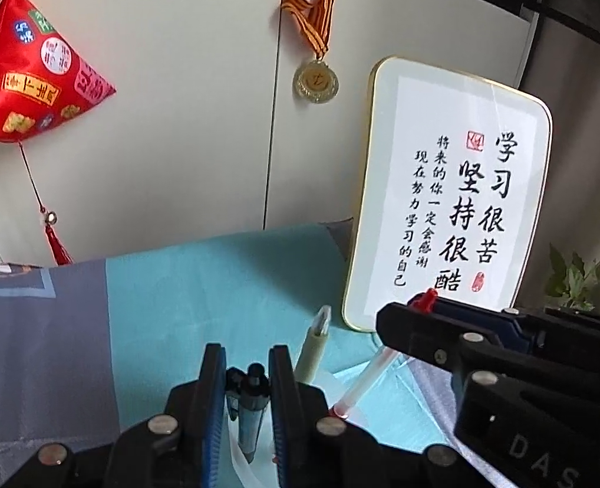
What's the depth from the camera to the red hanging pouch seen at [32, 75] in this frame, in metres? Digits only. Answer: 0.260
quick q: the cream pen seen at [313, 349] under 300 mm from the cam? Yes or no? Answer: Yes
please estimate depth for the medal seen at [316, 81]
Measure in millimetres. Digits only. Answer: 500
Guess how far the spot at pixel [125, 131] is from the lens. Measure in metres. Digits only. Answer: 0.456
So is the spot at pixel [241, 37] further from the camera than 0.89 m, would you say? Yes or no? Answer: No
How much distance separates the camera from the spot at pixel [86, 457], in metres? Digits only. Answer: 0.061
